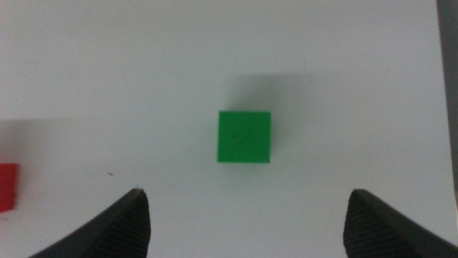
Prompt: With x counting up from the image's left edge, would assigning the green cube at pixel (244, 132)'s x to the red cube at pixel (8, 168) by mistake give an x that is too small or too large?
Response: too large

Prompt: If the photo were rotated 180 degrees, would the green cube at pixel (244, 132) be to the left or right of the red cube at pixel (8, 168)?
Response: left

